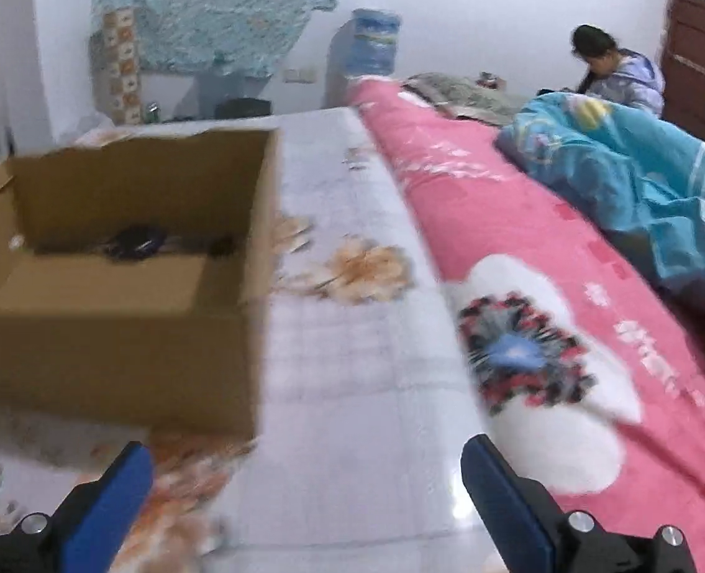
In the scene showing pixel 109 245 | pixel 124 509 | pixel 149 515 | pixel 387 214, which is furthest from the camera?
pixel 387 214

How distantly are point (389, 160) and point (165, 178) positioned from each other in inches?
13.20

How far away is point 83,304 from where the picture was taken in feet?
0.871

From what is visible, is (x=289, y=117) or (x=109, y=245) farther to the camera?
(x=289, y=117)

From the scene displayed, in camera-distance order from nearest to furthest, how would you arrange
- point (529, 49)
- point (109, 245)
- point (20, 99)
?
point (109, 245) → point (20, 99) → point (529, 49)

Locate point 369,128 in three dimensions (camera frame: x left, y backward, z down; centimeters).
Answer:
(-3.8, -66.3, -29.2)

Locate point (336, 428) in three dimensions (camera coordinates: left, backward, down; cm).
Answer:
(0.9, -21.9, 8.5)

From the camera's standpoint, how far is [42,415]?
0.186 metres

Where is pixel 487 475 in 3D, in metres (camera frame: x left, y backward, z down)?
(-0.037, -0.088, 0.048)

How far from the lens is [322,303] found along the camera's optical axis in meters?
0.300

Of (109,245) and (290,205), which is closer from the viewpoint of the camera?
(109,245)

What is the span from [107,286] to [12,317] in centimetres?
17.0

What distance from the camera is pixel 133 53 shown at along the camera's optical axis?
149.7 cm

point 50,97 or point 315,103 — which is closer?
point 50,97

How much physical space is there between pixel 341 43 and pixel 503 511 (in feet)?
7.266

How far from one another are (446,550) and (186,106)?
228.9 centimetres

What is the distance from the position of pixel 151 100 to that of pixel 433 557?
2.349 metres

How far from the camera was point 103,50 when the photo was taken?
55.81 inches

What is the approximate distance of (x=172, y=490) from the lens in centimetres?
17.5

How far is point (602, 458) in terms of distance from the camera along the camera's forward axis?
0.646ft

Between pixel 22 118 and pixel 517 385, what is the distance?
2.114 metres

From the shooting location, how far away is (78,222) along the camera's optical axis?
12.66 inches

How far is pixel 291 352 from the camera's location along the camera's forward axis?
0.264 m
